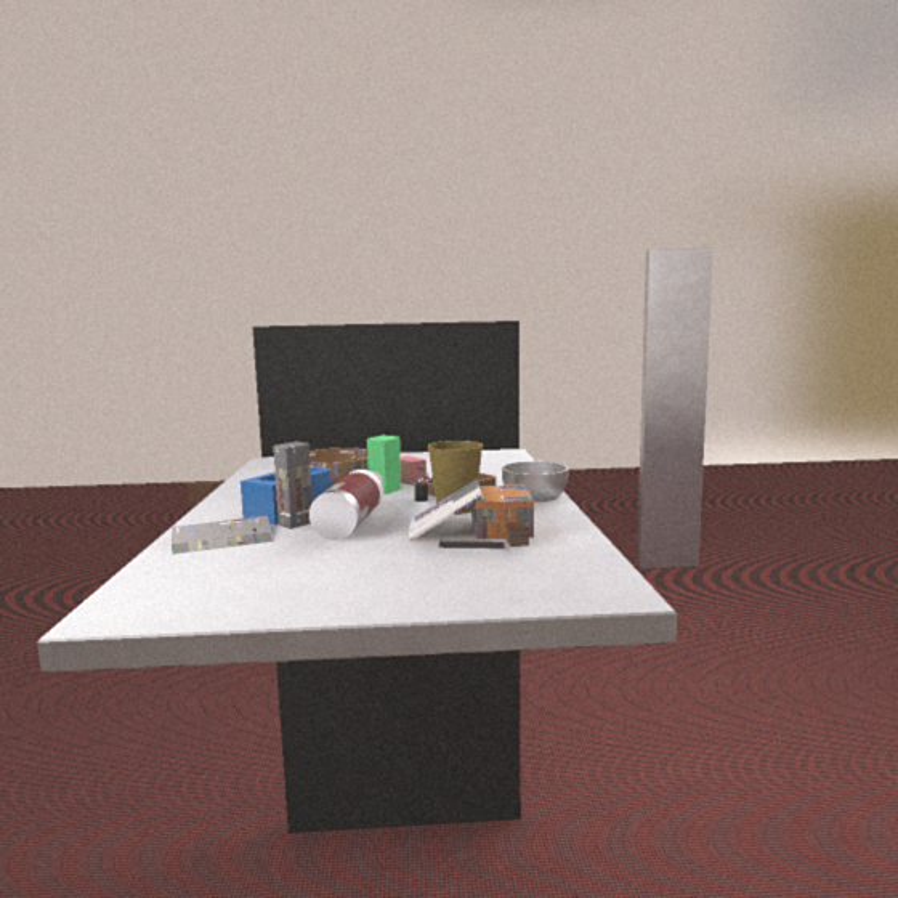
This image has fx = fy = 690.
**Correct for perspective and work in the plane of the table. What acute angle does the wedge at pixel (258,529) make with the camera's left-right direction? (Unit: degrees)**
21

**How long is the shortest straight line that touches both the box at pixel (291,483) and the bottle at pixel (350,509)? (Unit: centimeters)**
2

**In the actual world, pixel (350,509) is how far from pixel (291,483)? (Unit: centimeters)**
10

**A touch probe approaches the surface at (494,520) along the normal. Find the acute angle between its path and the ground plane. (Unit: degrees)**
0

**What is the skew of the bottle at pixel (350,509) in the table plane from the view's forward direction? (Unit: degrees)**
9

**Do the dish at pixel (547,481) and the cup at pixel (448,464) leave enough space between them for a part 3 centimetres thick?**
yes

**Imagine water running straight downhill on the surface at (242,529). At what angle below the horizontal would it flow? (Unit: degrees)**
14

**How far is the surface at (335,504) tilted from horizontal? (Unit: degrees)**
89

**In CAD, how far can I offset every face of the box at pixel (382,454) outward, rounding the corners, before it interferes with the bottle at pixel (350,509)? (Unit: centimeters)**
4

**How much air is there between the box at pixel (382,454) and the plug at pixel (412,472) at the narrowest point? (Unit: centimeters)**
3

